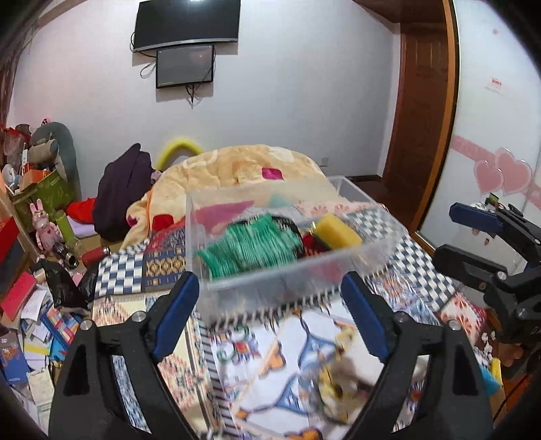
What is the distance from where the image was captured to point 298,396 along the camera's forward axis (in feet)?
0.45

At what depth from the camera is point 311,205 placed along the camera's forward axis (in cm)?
36.1

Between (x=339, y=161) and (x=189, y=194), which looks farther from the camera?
(x=339, y=161)

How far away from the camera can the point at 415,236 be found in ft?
4.19

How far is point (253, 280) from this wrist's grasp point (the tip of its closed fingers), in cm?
4.4

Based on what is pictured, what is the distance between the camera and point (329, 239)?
252 mm

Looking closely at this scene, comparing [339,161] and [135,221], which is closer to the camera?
[135,221]

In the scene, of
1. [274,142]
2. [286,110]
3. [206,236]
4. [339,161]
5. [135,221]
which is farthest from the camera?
[339,161]

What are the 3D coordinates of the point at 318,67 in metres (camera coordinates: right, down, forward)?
(0.399, -1.274, 1.382)

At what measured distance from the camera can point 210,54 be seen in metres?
1.03

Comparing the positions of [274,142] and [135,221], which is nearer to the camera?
[135,221]

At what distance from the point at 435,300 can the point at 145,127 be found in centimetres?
169.5

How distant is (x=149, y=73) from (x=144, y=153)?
2.497ft

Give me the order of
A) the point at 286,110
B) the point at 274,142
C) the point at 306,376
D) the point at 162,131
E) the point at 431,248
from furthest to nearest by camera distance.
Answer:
the point at 274,142
the point at 286,110
the point at 162,131
the point at 431,248
the point at 306,376

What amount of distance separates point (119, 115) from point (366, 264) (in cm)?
165.7

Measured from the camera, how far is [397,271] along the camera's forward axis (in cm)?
26.7

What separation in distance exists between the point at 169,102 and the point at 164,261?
138.3 cm

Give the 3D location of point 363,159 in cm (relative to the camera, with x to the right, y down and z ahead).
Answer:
(104.2, -66.6, 211.1)

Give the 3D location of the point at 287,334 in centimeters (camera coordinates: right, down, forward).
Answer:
(1.8, 12.3, 19.5)

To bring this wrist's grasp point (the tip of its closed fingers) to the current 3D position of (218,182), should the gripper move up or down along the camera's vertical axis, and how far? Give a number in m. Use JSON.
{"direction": "up", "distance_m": 0.169}

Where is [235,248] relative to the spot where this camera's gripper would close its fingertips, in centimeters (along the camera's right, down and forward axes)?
(-3.7, -0.3, 8.3)

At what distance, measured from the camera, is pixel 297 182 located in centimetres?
32.5

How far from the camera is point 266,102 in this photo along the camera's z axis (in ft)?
4.70

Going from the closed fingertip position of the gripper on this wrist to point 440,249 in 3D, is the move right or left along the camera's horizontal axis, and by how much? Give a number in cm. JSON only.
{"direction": "right", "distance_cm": 10.0}

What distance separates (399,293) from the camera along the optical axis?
0.766 feet

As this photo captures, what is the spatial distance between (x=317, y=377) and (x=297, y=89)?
177.6 centimetres

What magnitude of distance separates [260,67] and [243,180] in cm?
110.9
